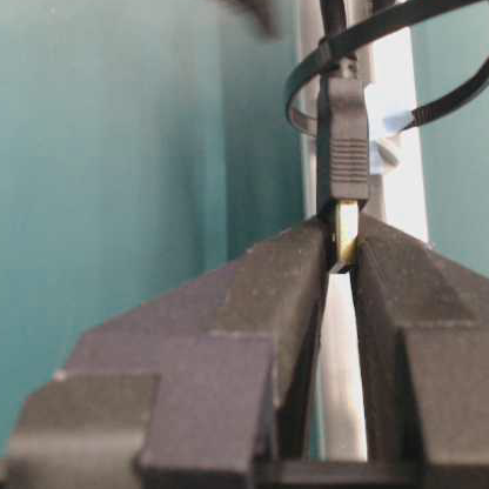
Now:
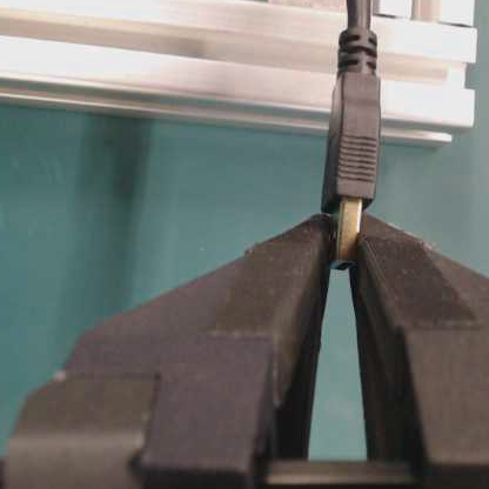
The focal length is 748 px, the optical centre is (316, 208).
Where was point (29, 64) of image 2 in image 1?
out of view
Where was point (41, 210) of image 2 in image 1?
out of view
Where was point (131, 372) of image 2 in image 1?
on the gripper
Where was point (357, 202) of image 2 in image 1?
moved
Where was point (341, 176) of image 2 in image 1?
moved
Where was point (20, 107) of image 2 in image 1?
out of view
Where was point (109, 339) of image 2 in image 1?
on the gripper
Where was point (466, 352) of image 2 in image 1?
on the gripper
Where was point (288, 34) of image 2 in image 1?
out of view
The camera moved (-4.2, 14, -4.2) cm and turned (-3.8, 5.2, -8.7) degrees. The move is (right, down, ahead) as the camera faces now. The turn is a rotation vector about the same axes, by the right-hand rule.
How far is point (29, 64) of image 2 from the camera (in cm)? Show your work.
Same point in image 1: out of view, so can't triangulate
Depth ~ 19.0 cm
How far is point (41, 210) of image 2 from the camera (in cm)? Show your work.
Same point in image 1: out of view, so can't triangulate
Depth ~ 21.3 cm
